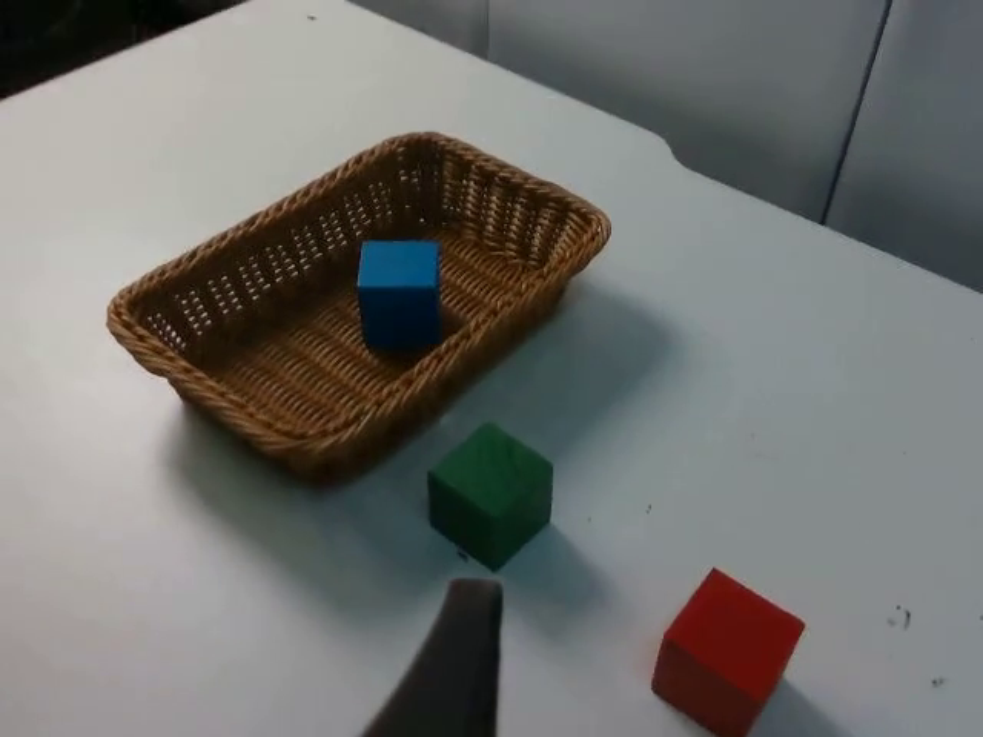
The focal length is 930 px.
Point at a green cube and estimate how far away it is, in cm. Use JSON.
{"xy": [489, 487], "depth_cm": 49.2}
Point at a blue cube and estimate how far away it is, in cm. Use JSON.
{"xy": [397, 269], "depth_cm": 59.7}
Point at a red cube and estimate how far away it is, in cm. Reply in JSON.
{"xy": [728, 645], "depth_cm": 43.1}
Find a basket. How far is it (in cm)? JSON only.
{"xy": [248, 321], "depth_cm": 63.7}
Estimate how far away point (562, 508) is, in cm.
54.7
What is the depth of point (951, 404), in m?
0.612
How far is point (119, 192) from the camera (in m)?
0.760
